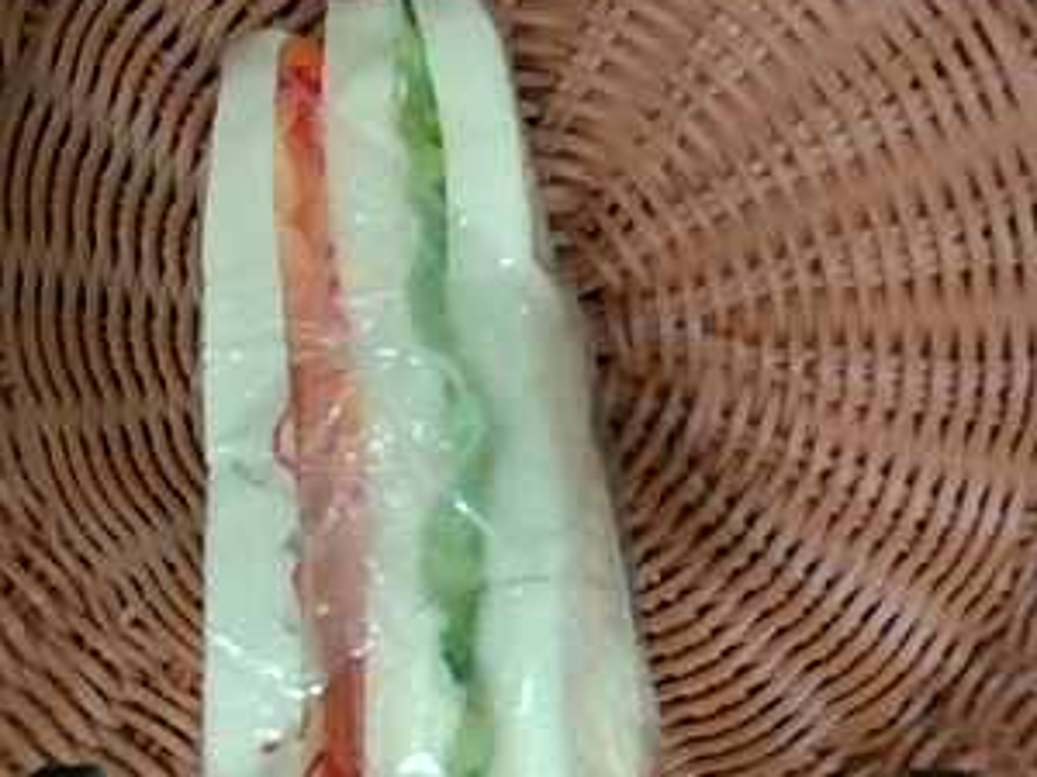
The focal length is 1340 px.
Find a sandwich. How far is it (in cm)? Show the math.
Pixel: (402, 547)
Opposite edges: (209, 505), (610, 502)
Span in pixels = sqrt((610 - 209)**2 + (505 - 502)**2) = 401 px
Actual span ~ 5.5 cm
Distance = focal length * actual span / span in pixels = 1340 * 5.5 / 401 = 18.4 cm
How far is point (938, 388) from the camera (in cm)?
23.7
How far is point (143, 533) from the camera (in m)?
0.270
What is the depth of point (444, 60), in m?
0.211
